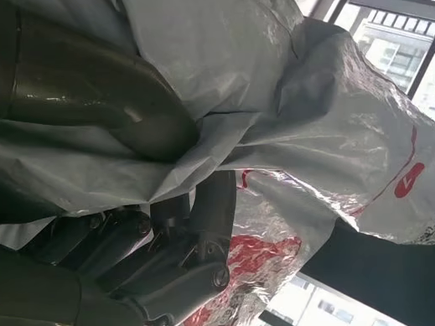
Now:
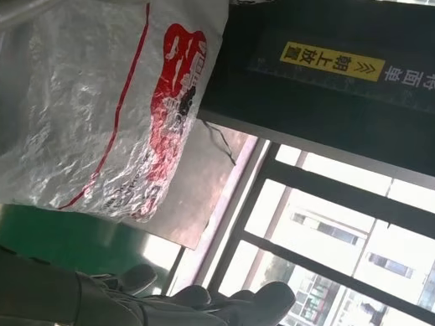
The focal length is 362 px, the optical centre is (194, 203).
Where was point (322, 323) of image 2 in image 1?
out of view
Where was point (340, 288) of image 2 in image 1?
out of view
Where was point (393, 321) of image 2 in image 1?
out of view
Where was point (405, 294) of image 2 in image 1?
out of view
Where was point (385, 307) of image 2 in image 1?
out of view
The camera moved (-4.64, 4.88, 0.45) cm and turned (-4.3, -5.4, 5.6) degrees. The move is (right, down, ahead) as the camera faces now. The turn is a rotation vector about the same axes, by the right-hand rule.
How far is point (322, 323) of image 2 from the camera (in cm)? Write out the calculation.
In image 1: out of view, so can't triangulate
Estimated depth ≈ 277.2 cm
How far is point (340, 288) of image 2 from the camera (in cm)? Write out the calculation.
In image 1: out of view, so can't triangulate
Estimated depth ≈ 279.8 cm
